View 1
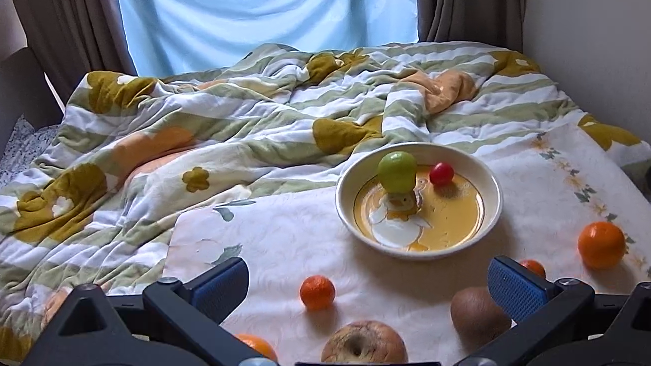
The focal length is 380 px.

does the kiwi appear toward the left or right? right
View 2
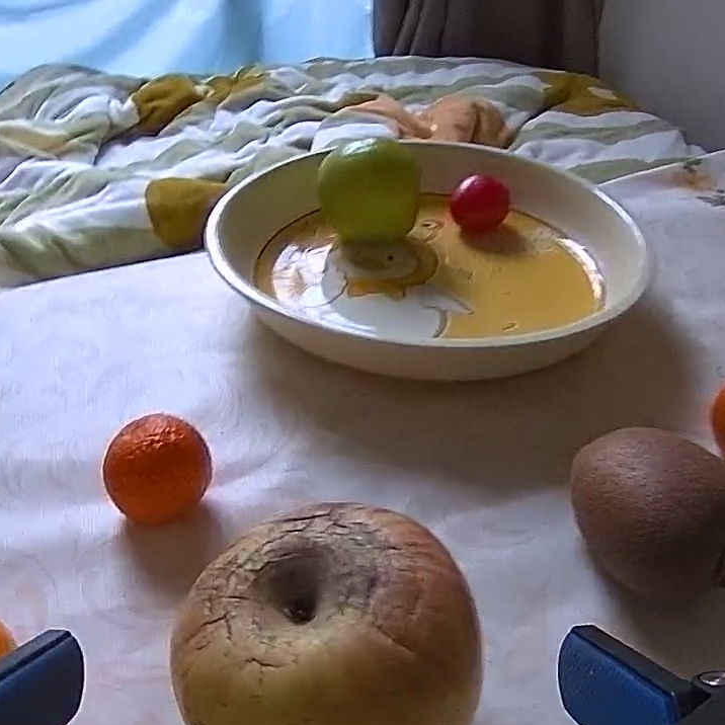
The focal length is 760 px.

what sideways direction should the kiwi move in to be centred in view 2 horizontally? left
